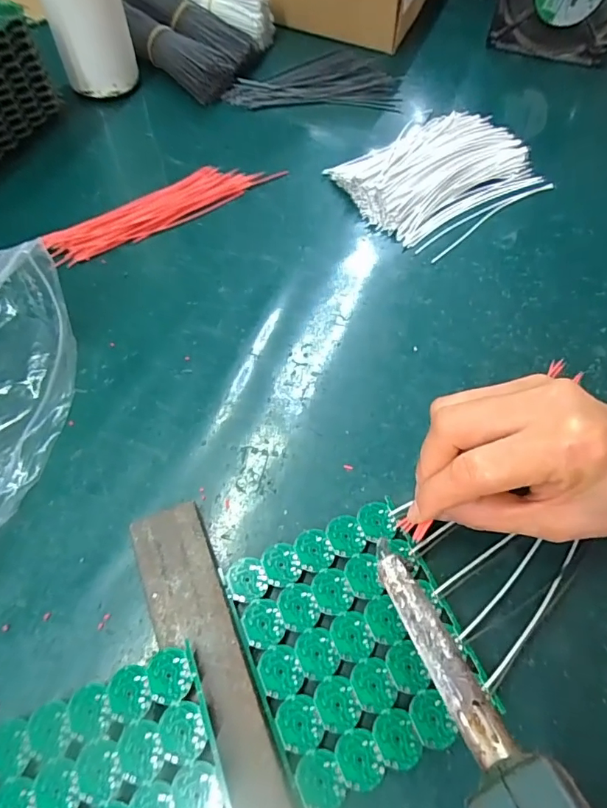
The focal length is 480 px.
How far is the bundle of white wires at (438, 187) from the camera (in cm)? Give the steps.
Opposite edges: (368, 225), (513, 133)
Real size ~ 14.0 cm
Size in the image = sqrt((513 - 368)**2 + (225 - 133)**2) = 172 px
Distance = focal length * real size / size in the image = 480 * 14.0 / 172 = 39.1 cm
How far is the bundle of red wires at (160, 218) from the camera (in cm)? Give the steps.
Opposite edges: (57, 266), (281, 172)
Real size ~ 19.1 cm
Size in the image = sqrt((281 - 57)**2 + (266 - 172)**2) = 243 px
Distance = focal length * real size / size in the image = 480 * 19.1 / 243 = 37.7 cm
